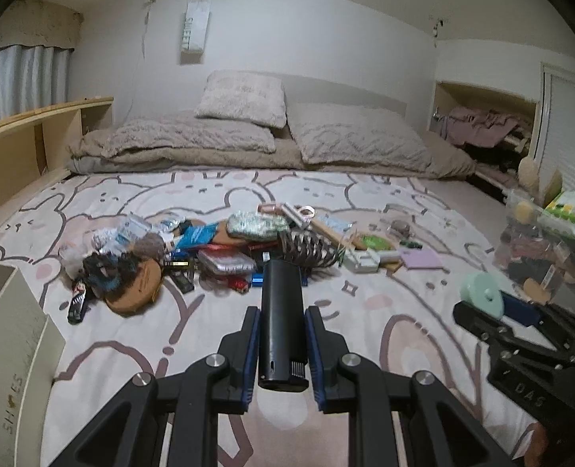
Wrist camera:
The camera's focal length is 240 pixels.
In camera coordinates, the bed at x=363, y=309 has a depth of 12.4 inches.
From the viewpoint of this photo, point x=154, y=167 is 30.6 inches away.
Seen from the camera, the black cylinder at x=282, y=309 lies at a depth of 4.5 inches.
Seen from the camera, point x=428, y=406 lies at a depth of 1.8 inches.
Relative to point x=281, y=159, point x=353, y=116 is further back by 5.8 inches.
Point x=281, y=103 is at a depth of 38.8 inches.
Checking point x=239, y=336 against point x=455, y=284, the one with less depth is point x=239, y=336.
